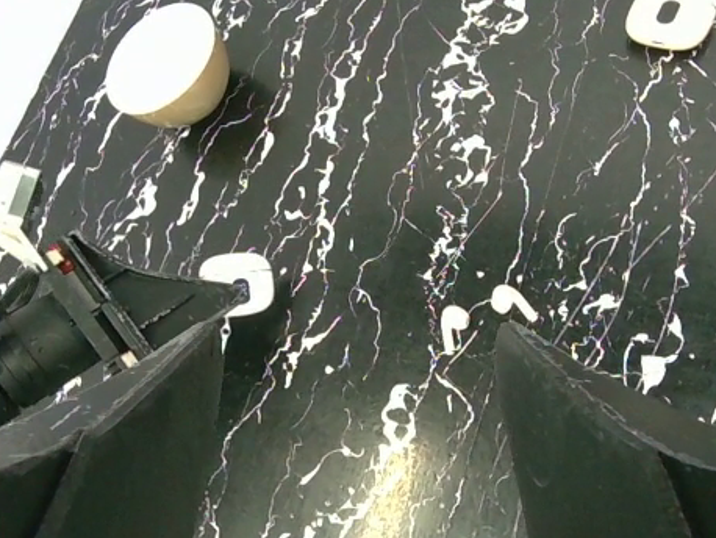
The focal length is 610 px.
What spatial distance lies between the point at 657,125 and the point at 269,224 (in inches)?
11.66

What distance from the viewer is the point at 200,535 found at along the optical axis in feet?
1.430

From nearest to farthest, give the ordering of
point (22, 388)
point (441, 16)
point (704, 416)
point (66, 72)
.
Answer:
point (704, 416), point (22, 388), point (441, 16), point (66, 72)

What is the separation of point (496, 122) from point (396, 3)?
161 mm

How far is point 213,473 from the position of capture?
0.448 m

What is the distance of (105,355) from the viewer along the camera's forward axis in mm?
378

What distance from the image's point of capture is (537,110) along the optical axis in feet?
1.458

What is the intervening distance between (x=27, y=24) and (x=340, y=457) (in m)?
0.632

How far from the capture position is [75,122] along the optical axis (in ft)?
2.120

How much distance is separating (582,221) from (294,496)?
268 millimetres

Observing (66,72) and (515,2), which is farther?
(66,72)

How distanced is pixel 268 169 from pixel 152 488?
1.440 ft

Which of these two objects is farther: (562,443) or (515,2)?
(515,2)

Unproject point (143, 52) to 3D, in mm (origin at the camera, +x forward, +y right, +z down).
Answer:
(556, -197, -199)

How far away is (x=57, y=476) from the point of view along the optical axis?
7.3 centimetres

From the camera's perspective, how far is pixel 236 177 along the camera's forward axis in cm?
53.4

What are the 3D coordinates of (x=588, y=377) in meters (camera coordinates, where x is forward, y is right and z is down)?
(0.105, 0.040, 0.019)

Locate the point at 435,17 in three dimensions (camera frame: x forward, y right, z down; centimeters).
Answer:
(50.8, 6.5, -21.1)

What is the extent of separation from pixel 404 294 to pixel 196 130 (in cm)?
27.3

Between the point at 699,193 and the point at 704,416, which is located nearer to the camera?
the point at 704,416

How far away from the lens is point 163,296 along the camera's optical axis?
16.13 inches

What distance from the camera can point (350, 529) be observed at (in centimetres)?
39.7

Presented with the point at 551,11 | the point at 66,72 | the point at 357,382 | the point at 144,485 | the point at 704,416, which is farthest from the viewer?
the point at 66,72
